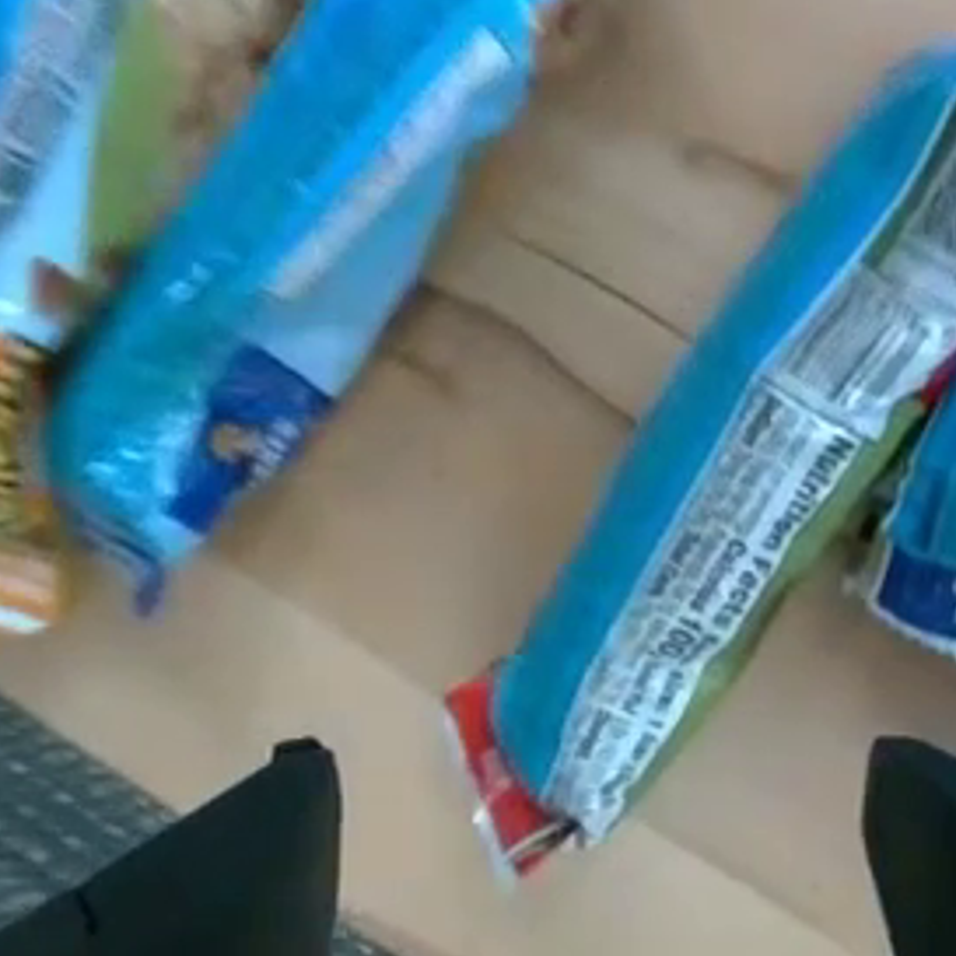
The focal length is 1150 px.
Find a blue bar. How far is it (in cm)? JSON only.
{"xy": [723, 558], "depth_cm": 15.1}
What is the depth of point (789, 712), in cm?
17.4
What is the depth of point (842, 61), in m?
0.158
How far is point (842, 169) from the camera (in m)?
0.143
